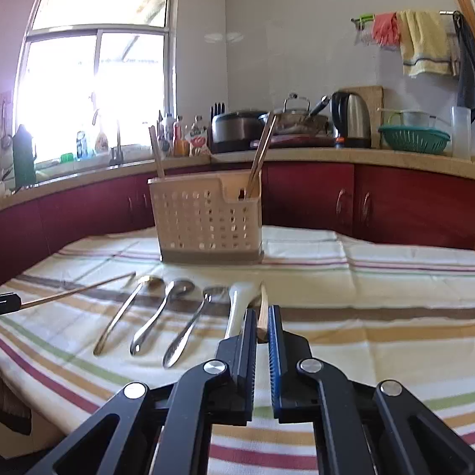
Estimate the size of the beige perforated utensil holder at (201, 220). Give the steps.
Real size ≈ 14.8 cm
Opposite edges: (203, 173), (209, 264)
Size in pixels = √((209 − 203)² + (264 − 173)²) = 91 px
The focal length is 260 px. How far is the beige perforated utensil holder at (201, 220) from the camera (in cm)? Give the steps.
Depth = focal length × real size / size in pixels = 260 × 14.8 / 91 = 42.3 cm
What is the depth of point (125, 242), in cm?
56.0
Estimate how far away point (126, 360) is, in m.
0.217
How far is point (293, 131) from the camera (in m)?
1.038
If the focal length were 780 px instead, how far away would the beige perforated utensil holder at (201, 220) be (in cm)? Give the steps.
Depth = focal length × real size / size in pixels = 780 × 14.8 / 91 = 126.9 cm
